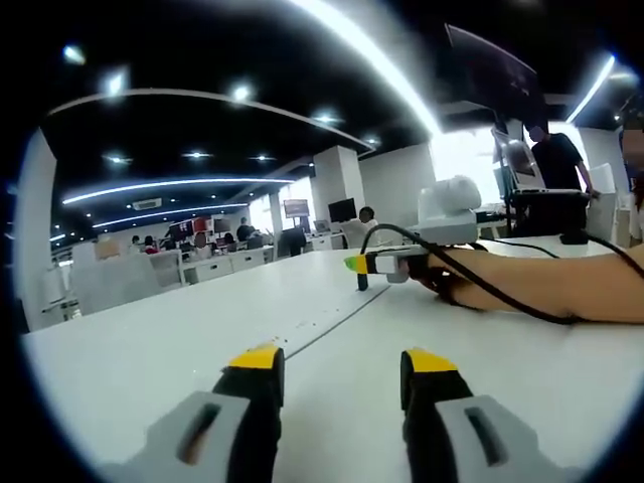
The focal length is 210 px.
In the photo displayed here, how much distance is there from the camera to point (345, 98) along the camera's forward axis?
2.764 metres

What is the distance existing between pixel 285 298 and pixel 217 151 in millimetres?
4480

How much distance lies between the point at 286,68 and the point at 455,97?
2.703 metres

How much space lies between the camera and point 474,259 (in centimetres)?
18.9

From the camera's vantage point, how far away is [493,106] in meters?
2.403

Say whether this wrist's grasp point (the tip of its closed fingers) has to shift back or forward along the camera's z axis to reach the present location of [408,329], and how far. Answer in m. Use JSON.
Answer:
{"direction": "forward", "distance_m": 0.069}

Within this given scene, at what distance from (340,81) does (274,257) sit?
8.452ft

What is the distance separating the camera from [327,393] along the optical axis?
12.2 centimetres

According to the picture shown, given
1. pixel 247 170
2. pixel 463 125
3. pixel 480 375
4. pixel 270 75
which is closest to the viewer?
pixel 480 375

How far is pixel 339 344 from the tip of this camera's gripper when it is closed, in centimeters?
7.8

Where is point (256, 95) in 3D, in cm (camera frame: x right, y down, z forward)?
(-115.2, -217.4, 227.5)

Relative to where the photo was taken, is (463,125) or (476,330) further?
(463,125)

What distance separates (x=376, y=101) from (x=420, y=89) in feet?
2.565

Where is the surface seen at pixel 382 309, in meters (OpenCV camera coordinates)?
(0.057, 0.077, 0.255)

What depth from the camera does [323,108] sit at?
9.806 ft

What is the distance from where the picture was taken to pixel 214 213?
18.772 feet

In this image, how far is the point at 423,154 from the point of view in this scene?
4.406m

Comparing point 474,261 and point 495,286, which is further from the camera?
point 474,261

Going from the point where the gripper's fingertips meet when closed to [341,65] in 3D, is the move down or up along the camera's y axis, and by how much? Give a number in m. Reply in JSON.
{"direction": "up", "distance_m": 2.407}

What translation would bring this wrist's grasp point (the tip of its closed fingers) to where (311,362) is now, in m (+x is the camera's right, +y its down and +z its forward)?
(-0.020, 0.049, 0.040)

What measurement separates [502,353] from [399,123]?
4.537 meters

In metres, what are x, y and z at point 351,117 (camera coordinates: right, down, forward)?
(0.267, -2.409, 3.374)

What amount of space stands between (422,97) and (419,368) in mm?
3822

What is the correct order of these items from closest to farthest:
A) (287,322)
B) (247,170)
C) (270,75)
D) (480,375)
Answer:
1. (480,375)
2. (287,322)
3. (270,75)
4. (247,170)

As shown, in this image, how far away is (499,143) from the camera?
3.574 feet

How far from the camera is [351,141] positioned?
441.8cm
